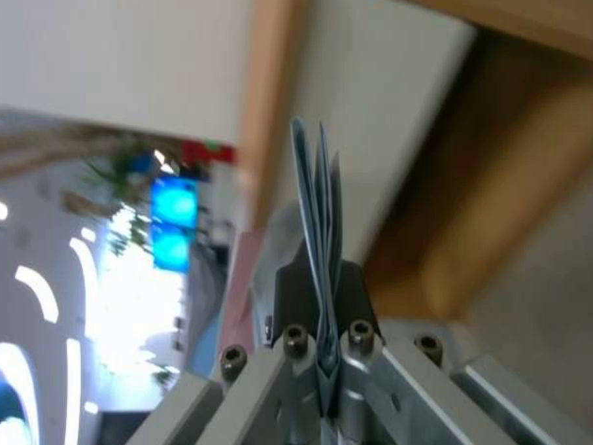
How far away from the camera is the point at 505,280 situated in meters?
0.55

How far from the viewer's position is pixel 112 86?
647mm

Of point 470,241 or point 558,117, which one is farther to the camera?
point 470,241

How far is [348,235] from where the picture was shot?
0.44 meters

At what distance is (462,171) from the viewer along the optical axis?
1.872ft

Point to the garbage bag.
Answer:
(321, 250)

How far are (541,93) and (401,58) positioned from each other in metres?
0.28

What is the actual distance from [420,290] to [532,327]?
0.18m

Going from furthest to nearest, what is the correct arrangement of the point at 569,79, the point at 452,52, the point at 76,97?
the point at 76,97
the point at 569,79
the point at 452,52

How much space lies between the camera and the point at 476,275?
573mm

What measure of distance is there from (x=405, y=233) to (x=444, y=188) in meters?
0.12

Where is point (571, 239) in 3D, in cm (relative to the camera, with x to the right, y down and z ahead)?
(39.2, 1.9, 45.6)

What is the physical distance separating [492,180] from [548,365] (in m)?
0.22

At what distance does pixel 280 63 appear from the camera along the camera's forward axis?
264 millimetres

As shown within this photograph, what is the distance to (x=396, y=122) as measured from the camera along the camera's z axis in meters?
0.34

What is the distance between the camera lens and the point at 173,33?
1.995ft

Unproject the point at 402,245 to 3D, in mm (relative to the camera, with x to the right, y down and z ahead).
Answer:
(225, 36, 681)

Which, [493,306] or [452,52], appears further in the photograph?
[493,306]
